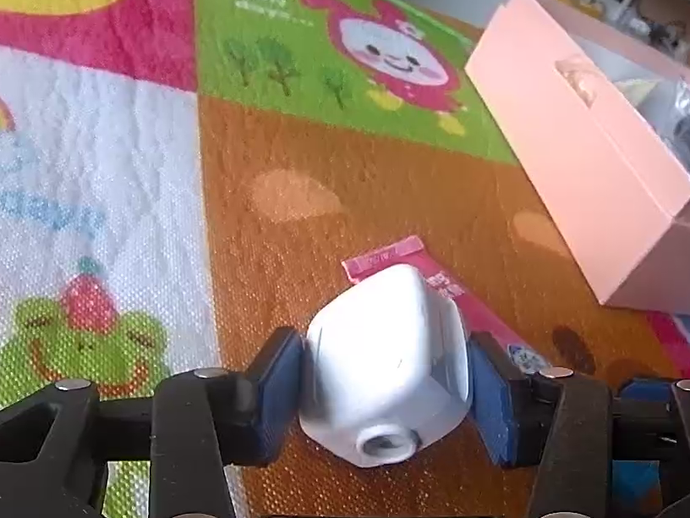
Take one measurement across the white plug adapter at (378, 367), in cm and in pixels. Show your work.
True span ≈ 3.8 cm
Edges: (336, 297), (427, 447)
Span in pixels = √((427 - 336)² + (447 - 297)²) = 175 px
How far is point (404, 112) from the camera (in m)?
0.314
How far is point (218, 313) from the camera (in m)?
0.170
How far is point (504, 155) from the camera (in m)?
0.327
